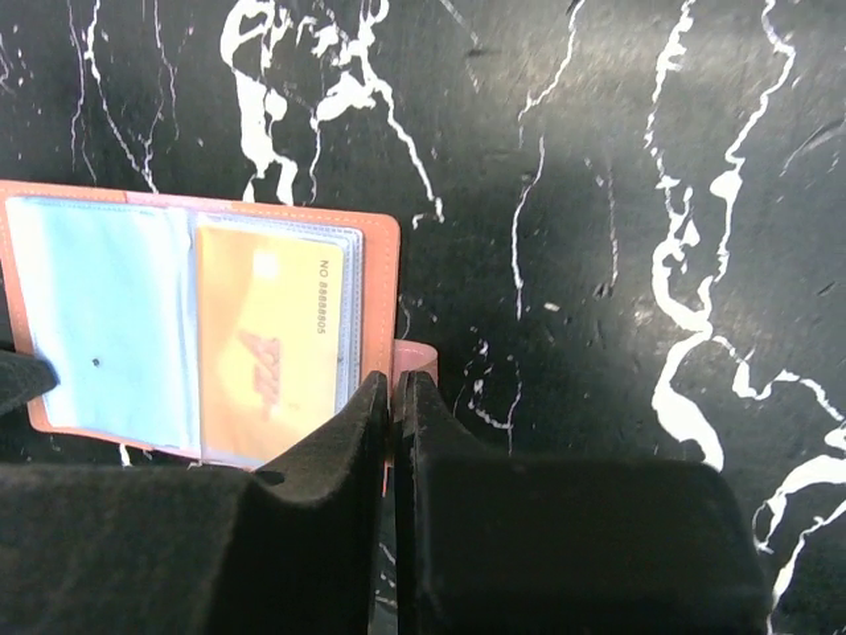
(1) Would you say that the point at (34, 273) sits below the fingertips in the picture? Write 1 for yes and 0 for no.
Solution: 0
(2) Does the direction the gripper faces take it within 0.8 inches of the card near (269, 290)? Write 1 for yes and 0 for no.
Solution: 0
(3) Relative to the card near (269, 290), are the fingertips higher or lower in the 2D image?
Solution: lower
